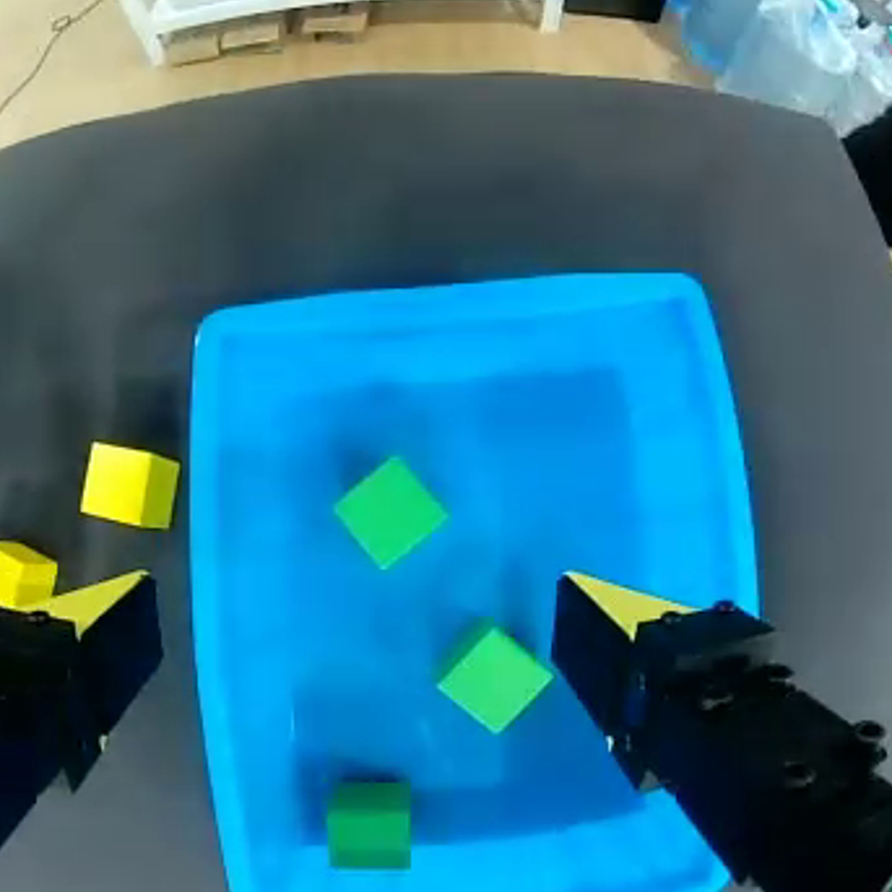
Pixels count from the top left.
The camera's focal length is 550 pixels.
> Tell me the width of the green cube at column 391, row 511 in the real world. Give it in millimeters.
My estimate is 29 millimeters.
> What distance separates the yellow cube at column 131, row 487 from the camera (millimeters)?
Looks like 201 millimeters.
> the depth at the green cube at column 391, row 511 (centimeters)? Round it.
Somewhere near 18 centimeters.
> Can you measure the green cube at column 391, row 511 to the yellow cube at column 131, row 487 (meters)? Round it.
That's roughly 0.10 meters.
